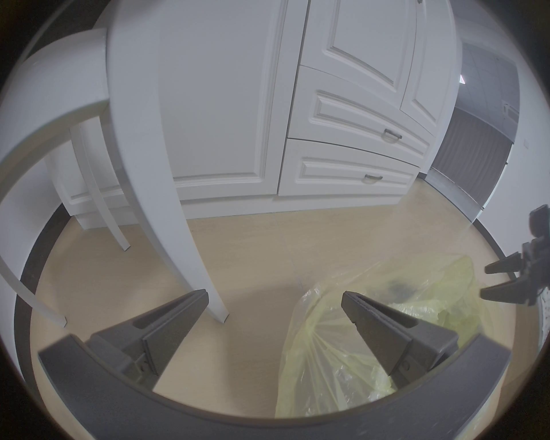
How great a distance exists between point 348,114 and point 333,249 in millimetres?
404

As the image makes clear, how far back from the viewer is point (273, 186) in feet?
1.479

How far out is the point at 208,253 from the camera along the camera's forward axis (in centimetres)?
37.8

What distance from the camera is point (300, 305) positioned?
0.308m

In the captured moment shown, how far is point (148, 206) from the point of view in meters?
0.067

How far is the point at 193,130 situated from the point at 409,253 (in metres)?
0.829

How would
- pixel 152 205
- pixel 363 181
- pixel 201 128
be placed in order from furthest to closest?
pixel 363 181 → pixel 201 128 → pixel 152 205

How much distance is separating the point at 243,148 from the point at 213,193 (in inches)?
6.07

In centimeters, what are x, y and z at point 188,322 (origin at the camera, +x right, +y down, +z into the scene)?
(-4.9, 5.8, 6.7)

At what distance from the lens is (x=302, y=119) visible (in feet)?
1.073

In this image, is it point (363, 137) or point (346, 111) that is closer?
point (346, 111)

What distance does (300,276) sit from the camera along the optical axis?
0.364 metres

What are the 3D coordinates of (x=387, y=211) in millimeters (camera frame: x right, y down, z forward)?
(600, -46, 671)

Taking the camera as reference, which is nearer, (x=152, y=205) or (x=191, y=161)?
(x=152, y=205)

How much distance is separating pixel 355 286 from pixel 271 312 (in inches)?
9.27

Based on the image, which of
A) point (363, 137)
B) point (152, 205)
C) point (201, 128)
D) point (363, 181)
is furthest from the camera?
point (363, 181)

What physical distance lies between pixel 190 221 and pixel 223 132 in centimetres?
30.0

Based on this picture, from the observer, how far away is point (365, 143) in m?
0.413

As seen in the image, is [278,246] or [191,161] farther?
[278,246]

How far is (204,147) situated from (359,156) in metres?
0.481

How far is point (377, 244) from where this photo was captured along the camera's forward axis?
48.1cm

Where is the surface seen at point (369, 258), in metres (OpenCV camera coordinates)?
(0.313, 0.126, 0.430)

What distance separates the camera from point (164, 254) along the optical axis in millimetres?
94
